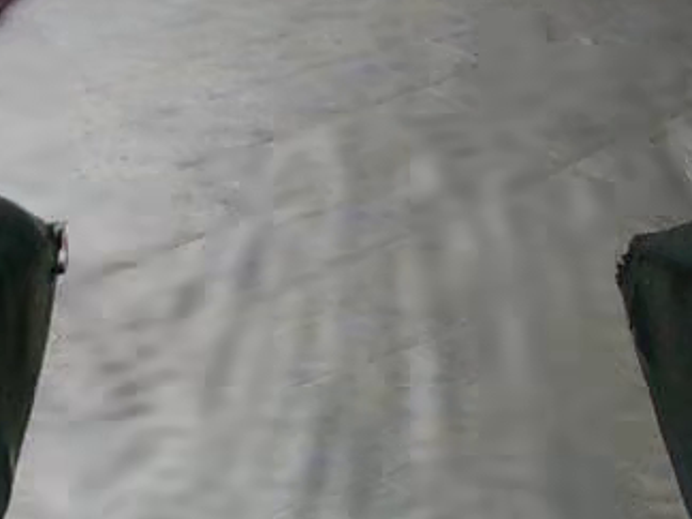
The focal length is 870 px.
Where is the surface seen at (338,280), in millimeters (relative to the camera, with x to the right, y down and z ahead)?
(-7, 17, 682)

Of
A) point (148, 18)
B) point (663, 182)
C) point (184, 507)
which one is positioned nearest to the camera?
point (184, 507)

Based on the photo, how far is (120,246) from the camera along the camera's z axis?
0.699 meters

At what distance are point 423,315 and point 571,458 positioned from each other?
14.9 cm

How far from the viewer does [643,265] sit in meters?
0.103

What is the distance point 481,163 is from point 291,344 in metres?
0.300

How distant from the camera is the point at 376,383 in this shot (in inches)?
23.73

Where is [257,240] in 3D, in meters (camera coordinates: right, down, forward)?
(-0.074, -0.016, 0.717)

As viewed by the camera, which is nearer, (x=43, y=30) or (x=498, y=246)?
(x=498, y=246)

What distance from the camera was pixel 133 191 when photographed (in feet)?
2.500

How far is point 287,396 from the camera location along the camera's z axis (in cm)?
58.8

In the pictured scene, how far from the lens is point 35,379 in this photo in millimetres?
96

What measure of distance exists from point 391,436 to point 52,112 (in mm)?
508

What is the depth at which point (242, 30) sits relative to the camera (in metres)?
1.025

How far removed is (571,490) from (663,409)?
0.473 metres

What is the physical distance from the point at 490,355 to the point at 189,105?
426 millimetres

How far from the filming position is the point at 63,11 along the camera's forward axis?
1049 millimetres

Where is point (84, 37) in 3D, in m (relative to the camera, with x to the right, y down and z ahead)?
(-0.309, -0.261, 0.997)

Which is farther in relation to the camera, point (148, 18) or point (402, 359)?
point (148, 18)

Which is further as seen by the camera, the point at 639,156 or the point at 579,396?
the point at 639,156

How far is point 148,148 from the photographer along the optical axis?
0.817 metres

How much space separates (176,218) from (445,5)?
54.8 centimetres

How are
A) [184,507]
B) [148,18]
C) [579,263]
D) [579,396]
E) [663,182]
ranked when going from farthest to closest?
[148,18]
[663,182]
[579,263]
[579,396]
[184,507]
